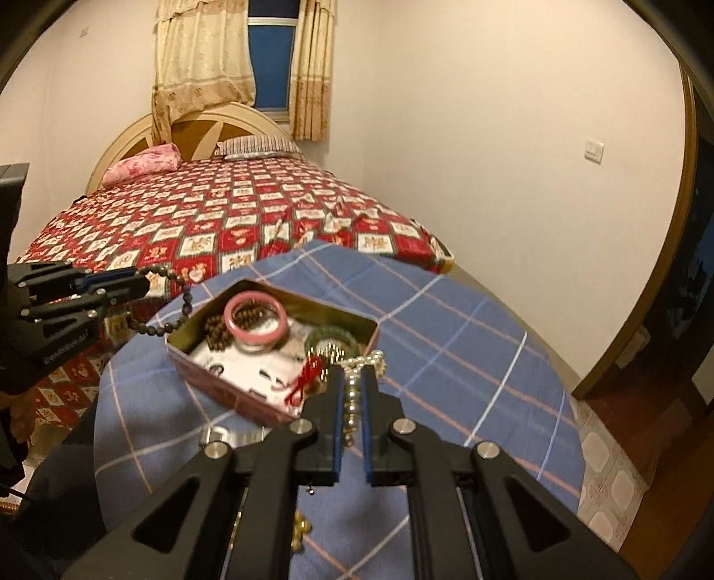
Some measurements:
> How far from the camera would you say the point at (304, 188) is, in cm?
roughly 97cm
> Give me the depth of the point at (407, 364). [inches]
roughly 13in
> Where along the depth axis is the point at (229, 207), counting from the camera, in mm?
roughly 739mm
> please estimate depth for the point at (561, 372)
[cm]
roughly 105cm
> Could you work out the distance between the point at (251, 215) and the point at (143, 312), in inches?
roughly 15in
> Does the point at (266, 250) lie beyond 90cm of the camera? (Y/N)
N
